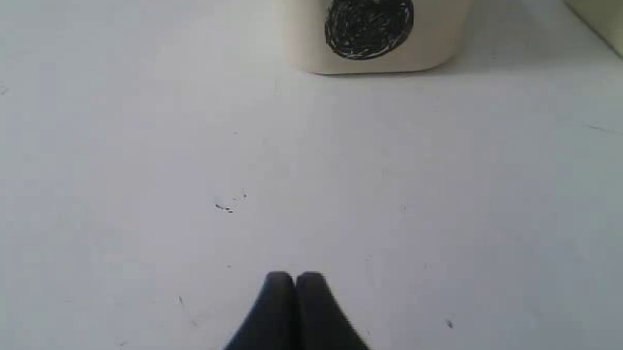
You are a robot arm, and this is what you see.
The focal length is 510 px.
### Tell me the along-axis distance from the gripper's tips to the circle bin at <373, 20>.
276 millimetres along the approach axis.

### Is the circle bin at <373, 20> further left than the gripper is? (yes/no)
no

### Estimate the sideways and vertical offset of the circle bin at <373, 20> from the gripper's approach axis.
It's 59 millimetres to the right and 45 millimetres up.

